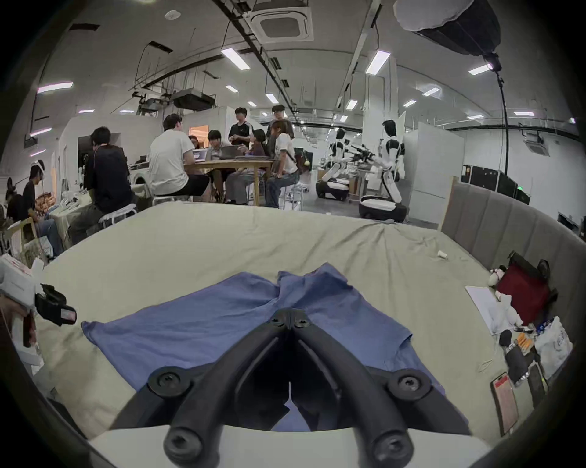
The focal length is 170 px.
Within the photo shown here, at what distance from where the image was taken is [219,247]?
0.55m

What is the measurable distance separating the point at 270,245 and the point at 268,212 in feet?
1.24

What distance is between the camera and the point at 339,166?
3.38m

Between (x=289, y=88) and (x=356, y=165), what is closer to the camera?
(x=356, y=165)

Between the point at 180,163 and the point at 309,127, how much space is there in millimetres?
7457

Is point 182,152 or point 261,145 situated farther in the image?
point 261,145

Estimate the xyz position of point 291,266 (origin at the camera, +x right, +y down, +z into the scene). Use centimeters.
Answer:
(-0.6, 9.0, 48.0)

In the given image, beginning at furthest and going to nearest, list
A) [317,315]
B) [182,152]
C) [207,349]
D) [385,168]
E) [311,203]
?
[311,203] > [385,168] > [182,152] > [317,315] > [207,349]

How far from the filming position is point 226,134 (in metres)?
5.78

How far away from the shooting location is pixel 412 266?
50.2cm

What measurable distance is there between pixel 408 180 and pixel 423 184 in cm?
30.5

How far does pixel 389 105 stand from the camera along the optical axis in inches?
158.43

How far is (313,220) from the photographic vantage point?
2.821 feet

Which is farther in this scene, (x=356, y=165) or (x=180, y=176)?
(x=356, y=165)

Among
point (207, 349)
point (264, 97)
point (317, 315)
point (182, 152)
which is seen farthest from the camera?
point (264, 97)

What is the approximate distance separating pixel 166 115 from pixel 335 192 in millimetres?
7517

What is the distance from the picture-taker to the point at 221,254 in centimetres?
50.9

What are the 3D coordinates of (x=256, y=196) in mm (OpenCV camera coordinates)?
(-393, -411, 1829)

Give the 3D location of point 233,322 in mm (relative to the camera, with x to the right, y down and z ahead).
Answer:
(-111, 166, 288)

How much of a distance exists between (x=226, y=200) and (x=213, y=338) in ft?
8.31

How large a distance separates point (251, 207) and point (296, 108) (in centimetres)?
849.2

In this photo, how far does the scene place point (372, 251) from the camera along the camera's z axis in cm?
58.9

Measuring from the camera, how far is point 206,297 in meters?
0.33
